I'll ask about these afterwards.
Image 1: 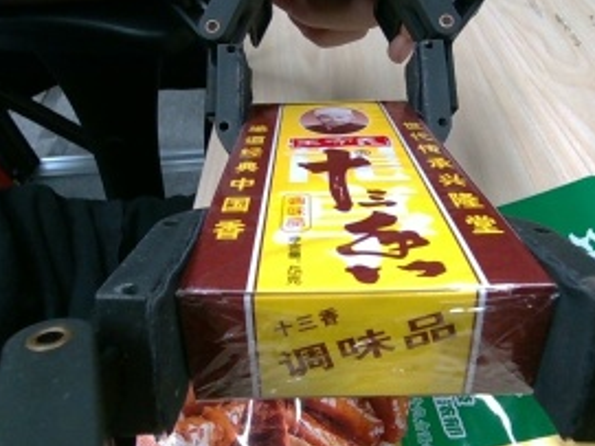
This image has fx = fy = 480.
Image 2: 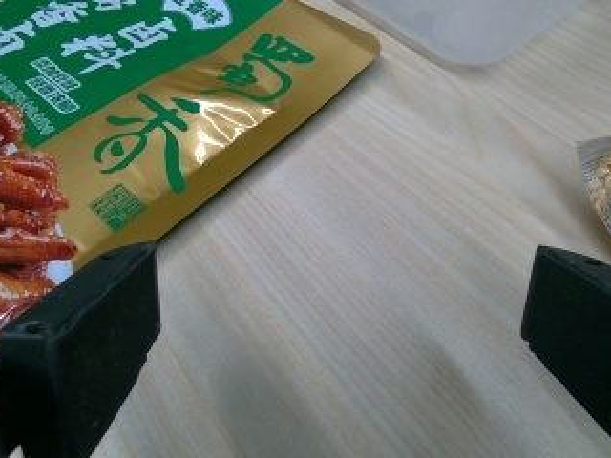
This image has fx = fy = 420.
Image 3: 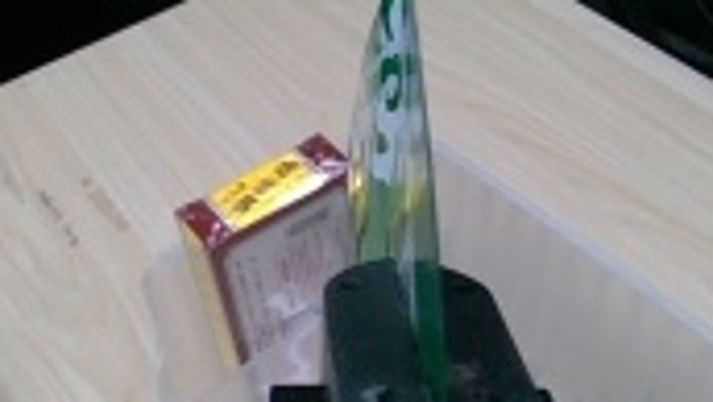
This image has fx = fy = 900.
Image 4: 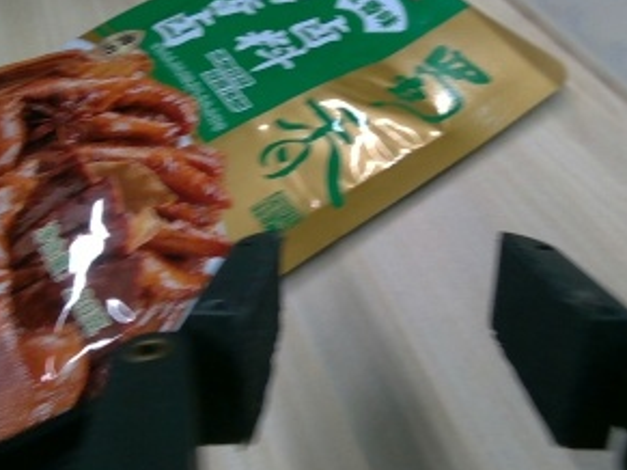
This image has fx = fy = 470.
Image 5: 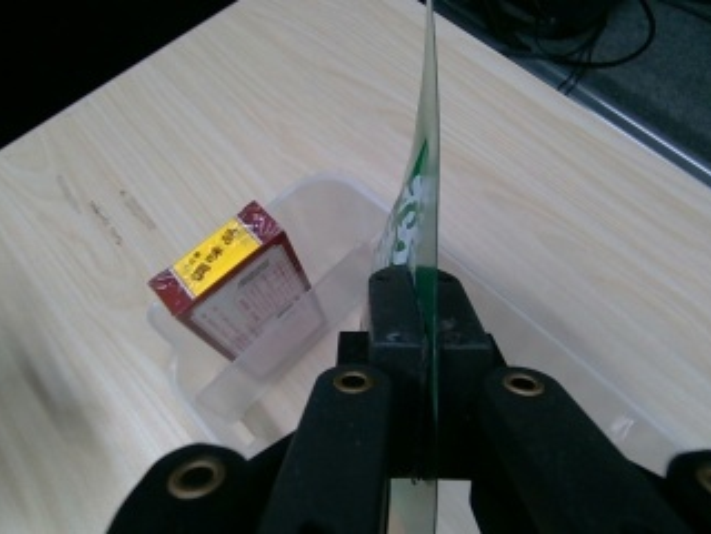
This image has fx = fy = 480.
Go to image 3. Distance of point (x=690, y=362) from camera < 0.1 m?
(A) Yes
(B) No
(B) No

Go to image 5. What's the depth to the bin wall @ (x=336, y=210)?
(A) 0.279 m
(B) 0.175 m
(A) 0.279 m

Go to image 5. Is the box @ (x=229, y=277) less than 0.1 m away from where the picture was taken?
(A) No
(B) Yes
(A) No

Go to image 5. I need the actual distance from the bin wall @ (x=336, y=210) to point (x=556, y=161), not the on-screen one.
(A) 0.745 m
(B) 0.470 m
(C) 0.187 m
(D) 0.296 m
(C) 0.187 m

